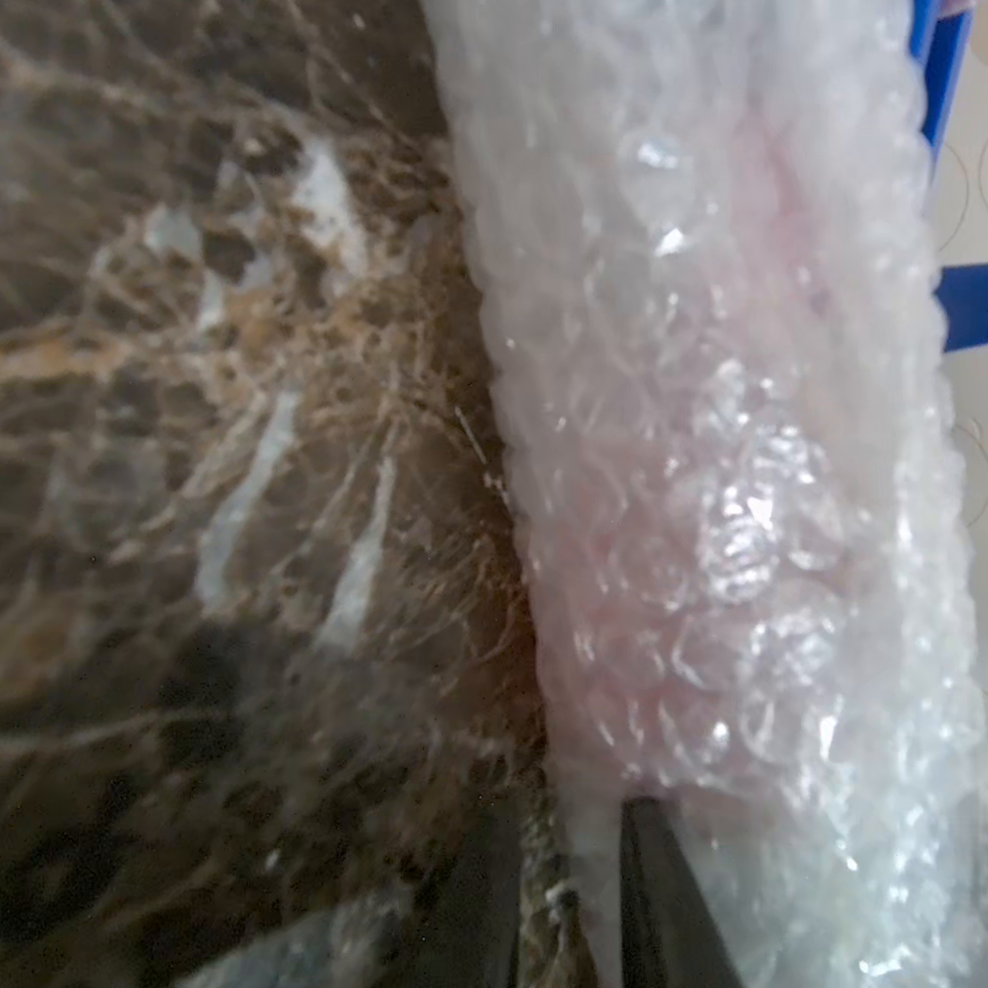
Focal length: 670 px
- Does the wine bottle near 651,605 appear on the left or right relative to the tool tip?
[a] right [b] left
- a
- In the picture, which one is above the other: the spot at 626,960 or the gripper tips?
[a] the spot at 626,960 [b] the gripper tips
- b
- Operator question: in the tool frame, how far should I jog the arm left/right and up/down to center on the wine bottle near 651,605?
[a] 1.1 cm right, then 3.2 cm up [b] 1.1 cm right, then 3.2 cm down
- a
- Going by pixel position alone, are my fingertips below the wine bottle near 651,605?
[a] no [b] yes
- b
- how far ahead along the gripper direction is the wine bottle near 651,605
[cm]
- 0.8 cm
